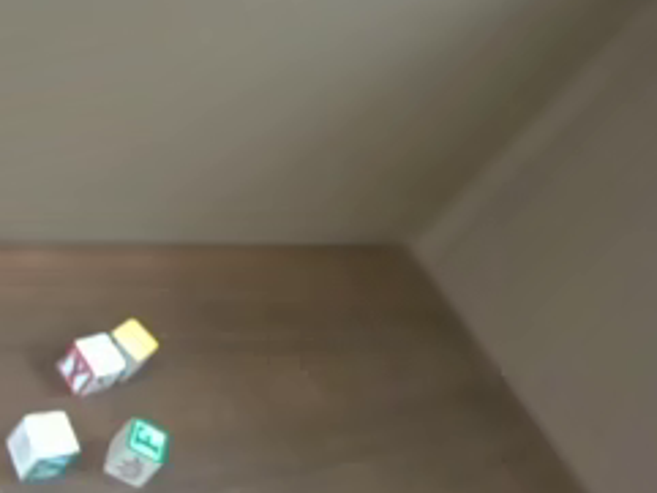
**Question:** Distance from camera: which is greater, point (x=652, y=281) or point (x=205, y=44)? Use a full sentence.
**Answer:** Between point (x=652, y=281) and point (x=205, y=44), the object deeper in the scene is point (x=652, y=281).

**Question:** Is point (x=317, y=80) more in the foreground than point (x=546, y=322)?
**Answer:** Yep

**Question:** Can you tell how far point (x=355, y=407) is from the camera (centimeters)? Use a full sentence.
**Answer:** The depth of point (x=355, y=407) is 84 centimetres.

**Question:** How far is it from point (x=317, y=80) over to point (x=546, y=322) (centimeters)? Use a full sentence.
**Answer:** Between point (x=317, y=80) and point (x=546, y=322), the distance is 45 centimetres.

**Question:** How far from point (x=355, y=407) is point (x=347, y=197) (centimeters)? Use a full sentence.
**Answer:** The segment joining point (x=347, y=197) and point (x=355, y=407) has a length of 23 centimetres.

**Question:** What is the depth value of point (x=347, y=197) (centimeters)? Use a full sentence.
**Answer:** In this image, the depth of point (x=347, y=197) is roughly 95 centimetres.

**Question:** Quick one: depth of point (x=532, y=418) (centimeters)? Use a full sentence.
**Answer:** From the viewpoint of this photo, point (x=532, y=418) is 103 centimetres away.

